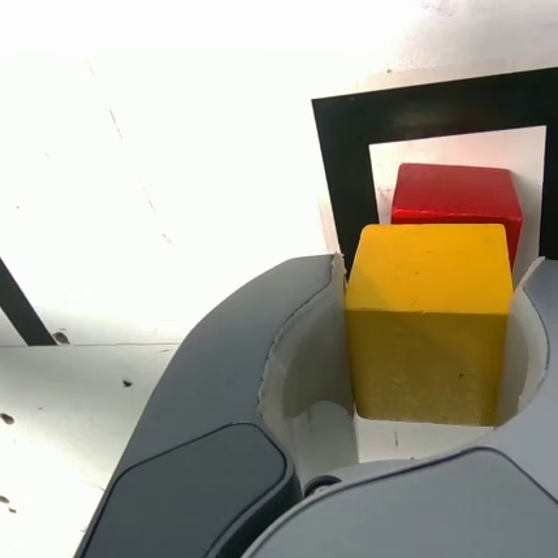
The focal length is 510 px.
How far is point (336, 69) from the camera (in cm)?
17.2
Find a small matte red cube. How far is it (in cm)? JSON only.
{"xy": [433, 193], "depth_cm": 16.3}
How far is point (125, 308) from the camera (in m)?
0.254
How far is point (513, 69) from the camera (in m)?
0.163
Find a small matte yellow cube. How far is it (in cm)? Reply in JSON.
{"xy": [428, 293], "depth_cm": 11.4}
